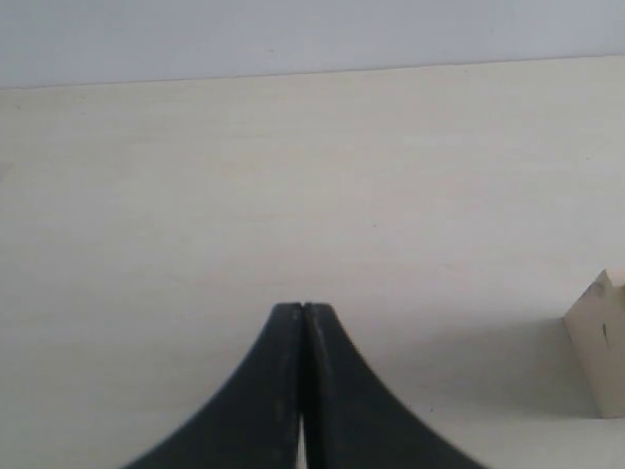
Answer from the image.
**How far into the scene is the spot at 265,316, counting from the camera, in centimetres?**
It's 44.1 cm away.

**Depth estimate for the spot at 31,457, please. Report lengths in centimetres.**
That's 38.3 cm.

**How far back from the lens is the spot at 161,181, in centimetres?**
The depth is 52.8 cm.

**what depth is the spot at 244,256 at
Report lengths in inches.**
The spot at 244,256 sits about 18.7 in away.

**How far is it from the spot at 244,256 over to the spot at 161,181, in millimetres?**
Around 131 mm, point to point.

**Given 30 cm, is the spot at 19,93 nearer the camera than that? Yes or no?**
No

